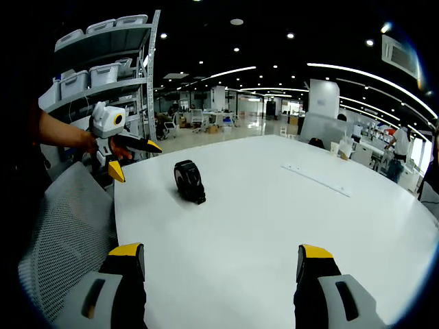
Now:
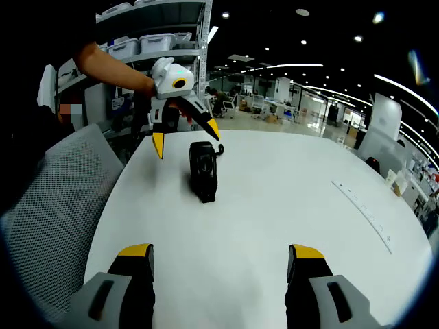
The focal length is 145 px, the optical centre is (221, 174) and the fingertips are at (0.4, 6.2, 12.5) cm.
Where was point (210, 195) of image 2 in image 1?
[201, 197]
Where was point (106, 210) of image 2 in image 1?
[121, 234]
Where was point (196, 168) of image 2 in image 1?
[187, 180]
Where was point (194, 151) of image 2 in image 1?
[181, 168]
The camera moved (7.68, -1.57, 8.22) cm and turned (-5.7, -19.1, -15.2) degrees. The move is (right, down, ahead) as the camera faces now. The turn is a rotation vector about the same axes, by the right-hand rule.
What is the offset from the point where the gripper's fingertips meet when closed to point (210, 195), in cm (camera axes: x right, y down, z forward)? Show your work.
In image 1: (201, 197)
Lens distortion: small
Corrected for the turn = (201, 197) rotated by (5.7, 19.1, 15.2) degrees = (246, 183)
Shift in x = 246 - 210 = 36 px
Pixels from centre = 246 - 221 = 25 px
Depth = (focal length * move right - pixels from centre * move ahead) / shift = (145 * 7.68 - 25 * 8.22) / 36 = (1113.6 - 205.5) / 36 = 908.1 / 36 = 25.2 cm
Right of the camera: about -2.0 cm
Down from the camera: about 3.5 cm
Offset = (right, down, depth) - fingertips = (-2.0, 3.5, 25.2) - (0.4, 6.2, 12.5) = (-2.4, -2.7, 12.7) cm
If I closed now, would that point be between the fingertips? no
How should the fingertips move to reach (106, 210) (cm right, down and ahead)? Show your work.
In image 1: (121, 234)
Lens distortion: too large to triangulate
Estimated depth: about 20.1 cm
Right of the camera: about -21.2 cm
Down from the camera: about 6.5 cm
Offset = (right, down, depth) - fingertips = (-21.2, 6.5, 20.1) - (0.4, 6.2, 12.5) = (-21.6, 0.3, 7.6) cm
If I closed now, would that point be between the fingertips? no
